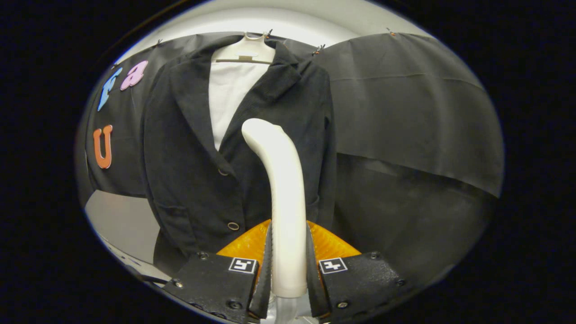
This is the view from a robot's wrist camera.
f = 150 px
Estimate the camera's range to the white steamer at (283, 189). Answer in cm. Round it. 12
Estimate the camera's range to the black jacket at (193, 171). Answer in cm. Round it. 20
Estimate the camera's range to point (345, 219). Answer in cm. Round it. 60
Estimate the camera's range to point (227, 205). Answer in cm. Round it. 23
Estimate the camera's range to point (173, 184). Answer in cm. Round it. 18
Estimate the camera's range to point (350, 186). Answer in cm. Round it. 57
